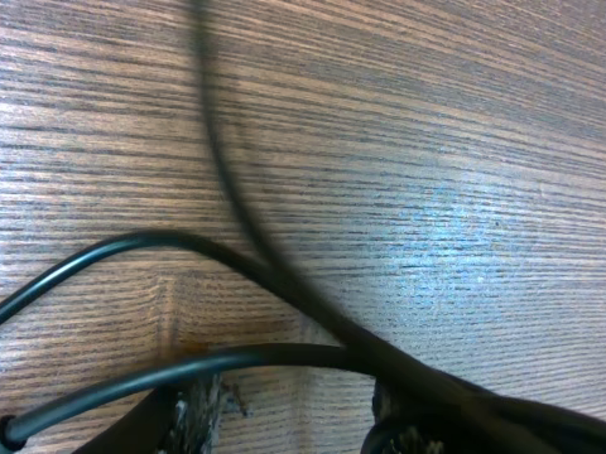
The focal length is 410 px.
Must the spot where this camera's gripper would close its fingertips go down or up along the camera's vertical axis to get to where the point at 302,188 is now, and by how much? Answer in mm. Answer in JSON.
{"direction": "up", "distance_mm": 43}

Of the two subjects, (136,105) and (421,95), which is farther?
(421,95)

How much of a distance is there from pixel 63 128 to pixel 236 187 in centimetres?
3.6

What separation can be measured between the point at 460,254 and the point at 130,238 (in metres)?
0.092

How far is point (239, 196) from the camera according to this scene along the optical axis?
0.311 feet

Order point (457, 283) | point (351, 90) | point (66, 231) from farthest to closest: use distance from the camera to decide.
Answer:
point (457, 283), point (351, 90), point (66, 231)

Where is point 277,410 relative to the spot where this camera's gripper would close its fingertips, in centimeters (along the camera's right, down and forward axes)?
(-0.5, 1.4, 1.1)

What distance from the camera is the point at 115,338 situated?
3.47 inches

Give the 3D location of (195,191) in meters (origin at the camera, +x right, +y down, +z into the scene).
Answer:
(-0.024, -0.008, 0.091)

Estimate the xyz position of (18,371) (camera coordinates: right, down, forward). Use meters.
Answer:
(-0.058, 0.029, 0.082)

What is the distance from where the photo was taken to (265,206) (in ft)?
0.320

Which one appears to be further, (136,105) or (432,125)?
(432,125)

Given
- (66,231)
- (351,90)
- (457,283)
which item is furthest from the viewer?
(457,283)

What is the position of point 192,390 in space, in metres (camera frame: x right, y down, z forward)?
(-0.020, 0.030, 0.074)

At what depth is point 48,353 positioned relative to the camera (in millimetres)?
83

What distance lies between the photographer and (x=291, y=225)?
0.331 feet

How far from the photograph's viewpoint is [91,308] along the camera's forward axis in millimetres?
85

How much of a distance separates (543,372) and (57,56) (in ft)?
0.574

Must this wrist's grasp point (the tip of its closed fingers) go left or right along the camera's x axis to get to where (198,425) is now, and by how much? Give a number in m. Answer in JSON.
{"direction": "left", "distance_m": 0.019}

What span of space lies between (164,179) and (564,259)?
13.6 centimetres

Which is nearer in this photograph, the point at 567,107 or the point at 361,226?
the point at 361,226

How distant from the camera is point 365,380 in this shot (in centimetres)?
11.7

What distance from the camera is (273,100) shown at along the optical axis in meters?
0.095

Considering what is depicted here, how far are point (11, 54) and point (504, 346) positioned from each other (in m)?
0.155

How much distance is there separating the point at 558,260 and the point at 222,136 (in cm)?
12.4

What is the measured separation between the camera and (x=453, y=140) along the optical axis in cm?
11.7

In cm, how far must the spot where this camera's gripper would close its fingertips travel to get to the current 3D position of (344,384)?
2.5
